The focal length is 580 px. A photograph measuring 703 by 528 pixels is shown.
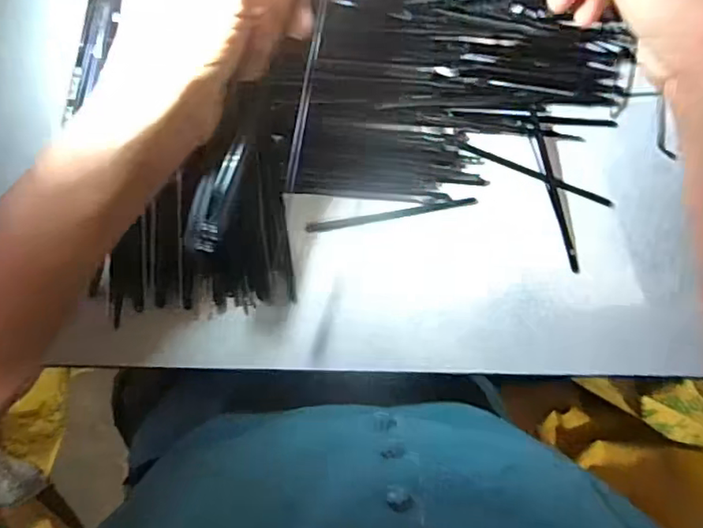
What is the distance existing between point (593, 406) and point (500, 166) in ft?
2.028

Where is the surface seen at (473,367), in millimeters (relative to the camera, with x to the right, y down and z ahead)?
(71, 61, 347)

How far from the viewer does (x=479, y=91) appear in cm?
34.1

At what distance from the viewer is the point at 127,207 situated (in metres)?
0.252

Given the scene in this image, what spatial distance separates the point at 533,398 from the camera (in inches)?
34.61

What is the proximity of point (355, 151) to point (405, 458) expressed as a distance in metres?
0.168

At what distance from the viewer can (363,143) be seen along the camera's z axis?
0.334m

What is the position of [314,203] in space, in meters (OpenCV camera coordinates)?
(-0.022, -0.034, 0.334)

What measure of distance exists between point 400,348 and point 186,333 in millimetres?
125

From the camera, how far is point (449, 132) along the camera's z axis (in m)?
0.341

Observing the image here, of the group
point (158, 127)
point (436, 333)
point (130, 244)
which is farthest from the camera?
point (436, 333)

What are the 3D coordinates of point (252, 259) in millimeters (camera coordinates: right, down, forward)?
(-57, -3, 330)

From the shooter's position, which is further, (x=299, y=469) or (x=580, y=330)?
(x=580, y=330)

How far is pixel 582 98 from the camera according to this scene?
1.171 feet

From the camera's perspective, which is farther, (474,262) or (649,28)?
(474,262)

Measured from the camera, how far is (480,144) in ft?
1.129

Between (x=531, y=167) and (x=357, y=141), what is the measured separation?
10.2cm

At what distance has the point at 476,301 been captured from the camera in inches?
13.71

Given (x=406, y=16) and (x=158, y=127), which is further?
(x=406, y=16)

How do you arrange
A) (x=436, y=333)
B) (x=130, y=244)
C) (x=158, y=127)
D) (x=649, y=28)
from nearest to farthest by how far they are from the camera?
(x=158, y=127)
(x=649, y=28)
(x=130, y=244)
(x=436, y=333)

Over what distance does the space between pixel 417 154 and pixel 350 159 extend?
3.8cm

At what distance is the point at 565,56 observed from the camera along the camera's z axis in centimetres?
35.2

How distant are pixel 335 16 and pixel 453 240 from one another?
13.8cm
